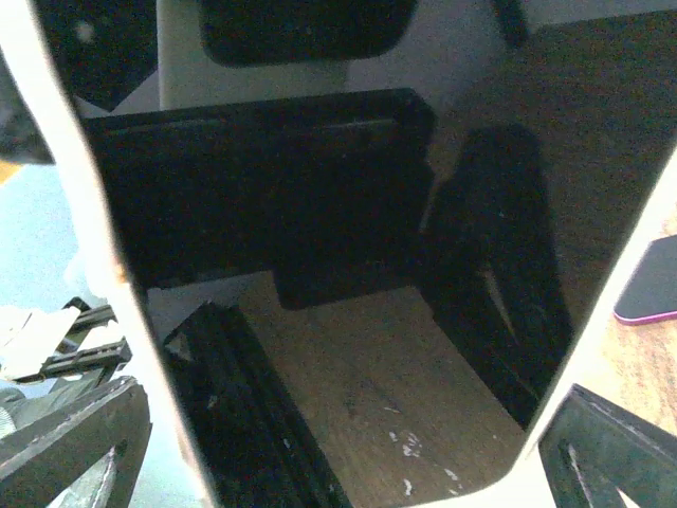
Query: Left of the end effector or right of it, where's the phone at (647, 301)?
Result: right
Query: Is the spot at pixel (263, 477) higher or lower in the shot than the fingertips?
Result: lower
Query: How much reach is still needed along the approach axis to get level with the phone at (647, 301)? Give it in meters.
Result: 0.197
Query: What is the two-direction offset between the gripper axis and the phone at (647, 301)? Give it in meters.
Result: right: 0.232 / down: 0.092
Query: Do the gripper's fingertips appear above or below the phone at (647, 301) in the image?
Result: below
